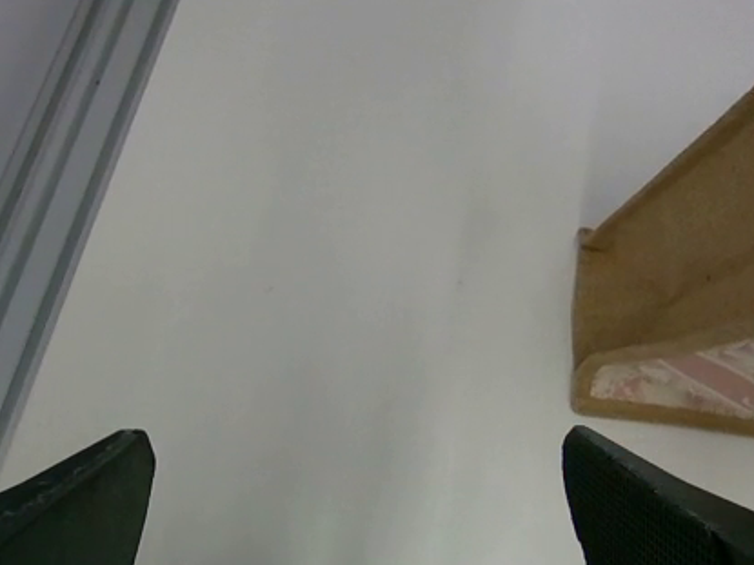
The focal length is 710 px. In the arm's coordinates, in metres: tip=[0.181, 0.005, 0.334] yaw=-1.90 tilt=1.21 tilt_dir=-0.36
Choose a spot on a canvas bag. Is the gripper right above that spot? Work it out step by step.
Canvas bag: at (747, 300)
Where the gripper would land: (306, 554)
Error right in the picture: about 0.218 m
Error up in the picture: about 0.117 m
Picture right, in the arm's axes = (cos(yaw), sin(yaw)) = (cos(-1.90), sin(-1.90)) = (-0.323, -0.946)
Picture up, in the arm's axes = (-sin(yaw), cos(yaw)) = (0.946, -0.323)
Move = error right * picture right + error up * picture up = 0.218 * (-0.323, -0.946) + 0.117 * (0.946, -0.323) = (0.040, -0.244) m
Goal = tip + move = (0.181, 0.005) + (0.040, -0.244) = (0.221, -0.239) m
Distance to move = sqrt(0.040^2 + (-0.244)^2) = 0.247 m
Lined up (within 0.02 m)? 0.247 >= 0.02, so no
